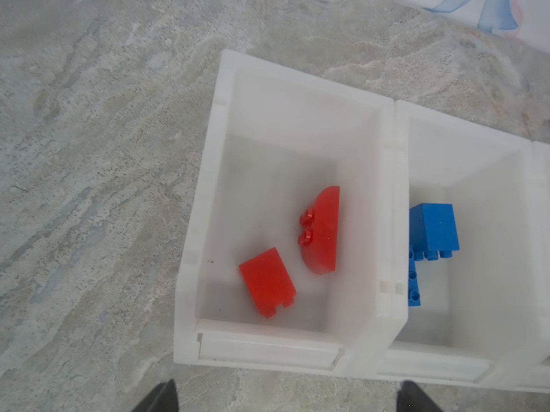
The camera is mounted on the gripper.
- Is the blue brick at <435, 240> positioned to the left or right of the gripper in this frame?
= right
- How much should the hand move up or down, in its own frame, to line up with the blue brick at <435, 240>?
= Down: 2.6 centimeters
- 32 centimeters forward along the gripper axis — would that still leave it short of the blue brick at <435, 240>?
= Nope
